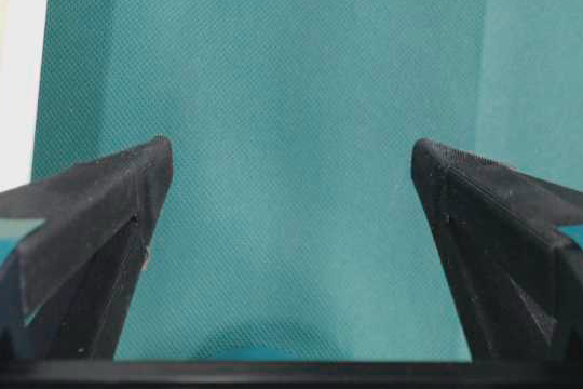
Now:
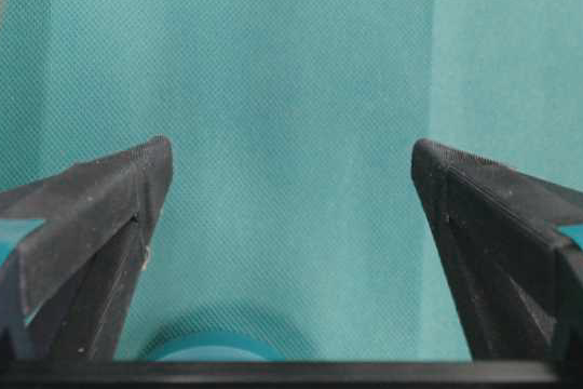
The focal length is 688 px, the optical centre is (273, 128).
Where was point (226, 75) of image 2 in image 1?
[278, 96]
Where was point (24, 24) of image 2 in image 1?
[85, 39]
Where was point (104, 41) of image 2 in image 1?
[162, 59]
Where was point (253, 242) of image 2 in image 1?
[298, 260]
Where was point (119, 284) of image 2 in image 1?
on the gripper
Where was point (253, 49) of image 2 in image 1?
[306, 71]
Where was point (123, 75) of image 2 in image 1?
[179, 92]
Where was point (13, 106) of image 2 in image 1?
[72, 118]
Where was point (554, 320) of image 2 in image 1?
on the gripper
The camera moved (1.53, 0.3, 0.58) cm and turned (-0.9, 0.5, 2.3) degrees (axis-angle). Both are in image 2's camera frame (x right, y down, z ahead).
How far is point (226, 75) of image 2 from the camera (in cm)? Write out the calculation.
Same point in image 1: (278, 96)
Lens distortion: small
Corrected for the turn = (278, 96) rotated by (0.9, -0.5, -2.3) degrees = (270, 85)
Parallax in x = 270 - 226 = 44 px
Pixels from centre = 270 - 273 = -3 px
Depth = (focal length · move right - pixels from centre · move ahead) / parallax = (688 · 1.53 - (-3) · 0.58) / 44 = (1052.64 - (-1.74)) / 44 = 1054.38 / 44 = 24.0 cm
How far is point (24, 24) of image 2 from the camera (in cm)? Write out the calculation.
Same point in image 1: (85, 39)
Lens distortion: small
Corrected for the turn = (85, 39) rotated by (0.9, -0.5, -2.3) degrees = (74, 36)
Parallax in x = 74 - 24 = 50 px
Pixels from centre = 74 - 273 = -199 px
Depth = (focal length · move right - pixels from centre · move ahead) / parallax = (688 · 1.53 - (-199) · 0.58) / 50 = (1052.64 - (-115.42)) / 50 = 1168.06 / 50 = 23.4 cm
